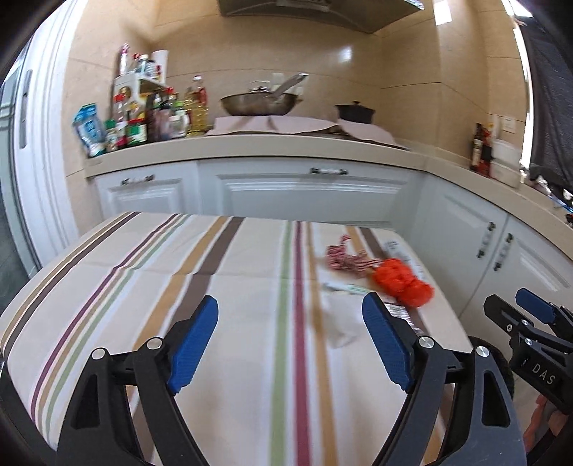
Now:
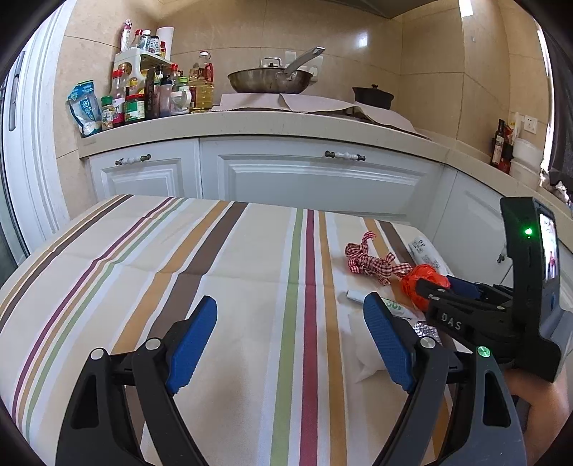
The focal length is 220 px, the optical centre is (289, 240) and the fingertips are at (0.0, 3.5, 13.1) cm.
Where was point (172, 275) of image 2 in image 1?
[186, 276]
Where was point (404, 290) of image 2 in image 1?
[377, 280]
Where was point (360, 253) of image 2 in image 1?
[338, 252]
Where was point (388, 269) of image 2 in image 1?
[361, 263]
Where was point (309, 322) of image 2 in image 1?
[298, 311]
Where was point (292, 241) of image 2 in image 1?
[283, 246]
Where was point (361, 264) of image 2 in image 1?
[339, 261]
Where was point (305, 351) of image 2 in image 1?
[296, 338]
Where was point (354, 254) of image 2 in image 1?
[333, 253]
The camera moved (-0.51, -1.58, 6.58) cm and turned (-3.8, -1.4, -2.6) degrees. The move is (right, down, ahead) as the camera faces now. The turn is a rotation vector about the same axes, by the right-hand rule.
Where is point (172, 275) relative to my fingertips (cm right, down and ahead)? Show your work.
Match in image 1: (186, 276)
Lens distortion: too large to triangulate
Depth by eye ≈ 23.3 cm
Right of the camera ≈ -14.0 cm
Down from the camera ≈ 4.2 cm
Offset = (right, down, depth) − fingertips = (-14.0, 4.2, 23.3) − (0.0, 3.5, 13.1) = (-14.0, 0.7, 10.2) cm
Between the fingers? no
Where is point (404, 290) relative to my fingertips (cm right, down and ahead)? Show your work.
Match in image 1: (377, 280)
Lens distortion: too large to triangulate
Depth by eye ≈ 24.3 cm
Right of the camera ≈ 14.3 cm
Down from the camera ≈ 6.2 cm
Offset = (right, down, depth) − fingertips = (14.3, 6.2, 24.3) − (0.0, 3.5, 13.1) = (14.3, 2.7, 11.2) cm
Between the fingers? no
